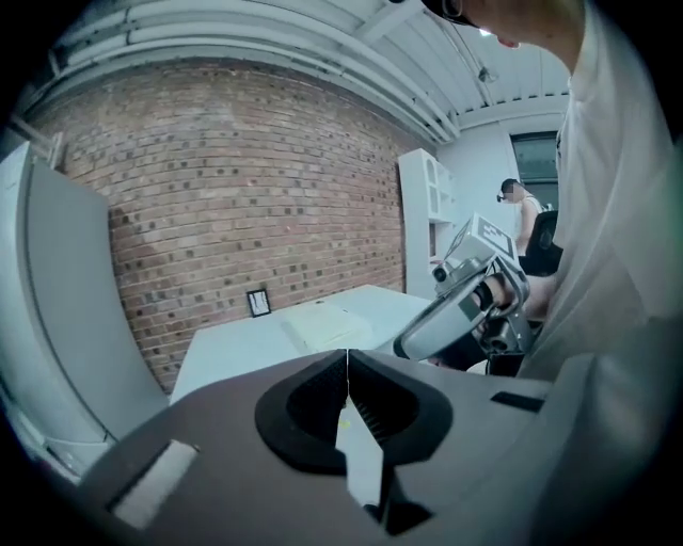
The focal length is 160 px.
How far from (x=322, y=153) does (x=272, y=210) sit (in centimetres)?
57.0

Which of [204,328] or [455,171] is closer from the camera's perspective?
[204,328]

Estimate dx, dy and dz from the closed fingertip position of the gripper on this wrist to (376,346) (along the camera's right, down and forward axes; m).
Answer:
(0.106, 0.221, 0.445)

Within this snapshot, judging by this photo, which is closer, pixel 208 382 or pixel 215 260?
pixel 208 382

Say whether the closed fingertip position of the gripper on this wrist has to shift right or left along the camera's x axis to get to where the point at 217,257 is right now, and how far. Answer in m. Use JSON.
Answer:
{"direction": "left", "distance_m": 0.675}

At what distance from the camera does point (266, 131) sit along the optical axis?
0.75 meters

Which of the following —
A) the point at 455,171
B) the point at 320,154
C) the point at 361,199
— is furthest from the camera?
the point at 455,171

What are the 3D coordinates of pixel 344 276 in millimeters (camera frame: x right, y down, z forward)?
(-5, 43, 1227)

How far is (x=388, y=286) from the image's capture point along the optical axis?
1565 mm

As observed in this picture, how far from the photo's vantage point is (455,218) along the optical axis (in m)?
1.80

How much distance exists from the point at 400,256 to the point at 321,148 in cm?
122.3

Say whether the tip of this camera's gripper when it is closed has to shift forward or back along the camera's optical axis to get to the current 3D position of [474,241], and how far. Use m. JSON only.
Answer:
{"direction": "forward", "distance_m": 0.032}

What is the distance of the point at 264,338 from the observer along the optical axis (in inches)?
25.01

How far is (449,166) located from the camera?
1960mm

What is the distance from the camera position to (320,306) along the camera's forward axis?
78.8 cm

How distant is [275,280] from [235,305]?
0.27m

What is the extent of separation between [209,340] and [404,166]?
1.97 meters

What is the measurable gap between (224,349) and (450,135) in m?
3.25

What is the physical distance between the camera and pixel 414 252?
58.89 inches

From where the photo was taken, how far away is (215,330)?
2.261 feet

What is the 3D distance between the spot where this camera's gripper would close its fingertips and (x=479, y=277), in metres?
0.13

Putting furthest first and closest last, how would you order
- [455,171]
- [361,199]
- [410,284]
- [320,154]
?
[455,171], [410,284], [361,199], [320,154]

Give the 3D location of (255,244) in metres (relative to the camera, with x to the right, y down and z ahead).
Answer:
(-0.498, -0.147, 0.834)

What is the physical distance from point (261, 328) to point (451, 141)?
3214 mm

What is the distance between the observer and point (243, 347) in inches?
22.43

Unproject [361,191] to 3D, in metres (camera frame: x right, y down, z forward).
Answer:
(0.133, -0.651, 1.240)

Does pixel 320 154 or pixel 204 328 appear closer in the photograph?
pixel 204 328
